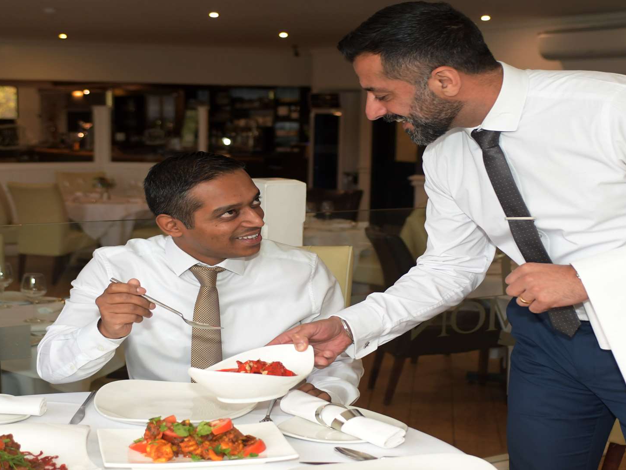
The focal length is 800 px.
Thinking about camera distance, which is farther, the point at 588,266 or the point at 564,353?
the point at 564,353

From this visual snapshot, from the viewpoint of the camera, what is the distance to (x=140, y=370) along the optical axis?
6.33 feet

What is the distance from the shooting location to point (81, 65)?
10.8 meters

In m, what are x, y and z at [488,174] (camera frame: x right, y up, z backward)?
(0.34, 0.12, -1.54)

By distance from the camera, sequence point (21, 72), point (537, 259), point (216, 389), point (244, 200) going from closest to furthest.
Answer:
point (216, 389), point (537, 259), point (244, 200), point (21, 72)

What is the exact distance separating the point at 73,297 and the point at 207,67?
990 centimetres

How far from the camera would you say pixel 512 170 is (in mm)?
1566

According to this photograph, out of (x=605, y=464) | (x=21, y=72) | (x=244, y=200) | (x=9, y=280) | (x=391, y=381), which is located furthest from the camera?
(x=21, y=72)

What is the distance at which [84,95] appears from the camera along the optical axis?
11.4 m

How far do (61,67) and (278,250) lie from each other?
9.52 meters

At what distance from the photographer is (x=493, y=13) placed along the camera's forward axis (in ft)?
25.2

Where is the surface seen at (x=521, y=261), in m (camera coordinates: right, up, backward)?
(0.43, -0.05, -1.64)

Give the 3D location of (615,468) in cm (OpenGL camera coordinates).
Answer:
(95, -73, -251)

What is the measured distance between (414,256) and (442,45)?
1881 mm

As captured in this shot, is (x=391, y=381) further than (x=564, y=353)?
Yes

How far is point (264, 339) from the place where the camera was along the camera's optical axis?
195 cm

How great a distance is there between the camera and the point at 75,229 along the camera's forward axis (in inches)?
109

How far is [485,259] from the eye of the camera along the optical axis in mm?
1834

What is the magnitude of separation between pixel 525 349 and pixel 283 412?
551 mm

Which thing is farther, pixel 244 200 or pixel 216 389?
pixel 244 200

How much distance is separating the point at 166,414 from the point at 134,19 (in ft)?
24.1

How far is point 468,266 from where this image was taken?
181 cm

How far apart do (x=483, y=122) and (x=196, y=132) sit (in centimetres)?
1074
